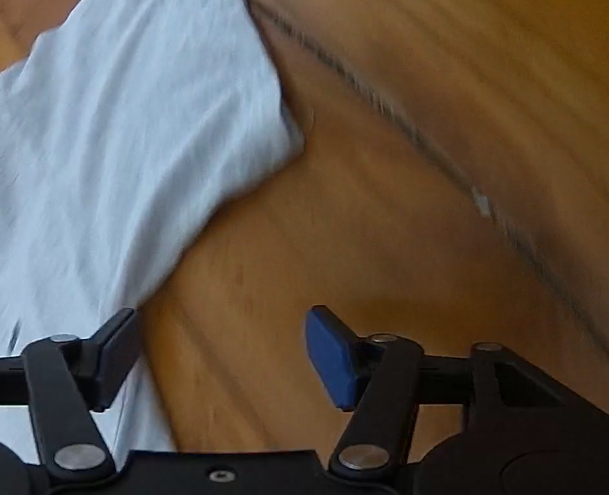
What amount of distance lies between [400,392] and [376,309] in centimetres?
11.8

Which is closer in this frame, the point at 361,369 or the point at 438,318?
the point at 361,369

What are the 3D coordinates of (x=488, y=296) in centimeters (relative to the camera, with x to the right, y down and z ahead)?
(7.2, 2.0, 18.0)

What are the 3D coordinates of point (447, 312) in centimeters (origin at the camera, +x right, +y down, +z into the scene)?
(5.7, 2.6, 18.6)

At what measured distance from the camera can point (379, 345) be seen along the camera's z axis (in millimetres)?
101

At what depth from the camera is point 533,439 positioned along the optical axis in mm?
63

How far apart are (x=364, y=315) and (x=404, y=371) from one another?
112mm

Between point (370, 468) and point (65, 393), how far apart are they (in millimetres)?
50

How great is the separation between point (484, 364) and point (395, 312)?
0.104 m

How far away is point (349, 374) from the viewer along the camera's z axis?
0.099 meters

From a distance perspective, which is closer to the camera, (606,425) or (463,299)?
(606,425)

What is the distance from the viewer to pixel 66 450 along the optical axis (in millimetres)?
56

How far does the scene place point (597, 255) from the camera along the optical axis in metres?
0.162

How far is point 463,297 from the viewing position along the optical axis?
7.23 inches

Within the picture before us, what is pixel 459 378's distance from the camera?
0.091 metres

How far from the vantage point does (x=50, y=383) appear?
73 millimetres

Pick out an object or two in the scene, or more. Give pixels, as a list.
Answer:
- wooden floor (454, 86)
- sleeve (125, 98)
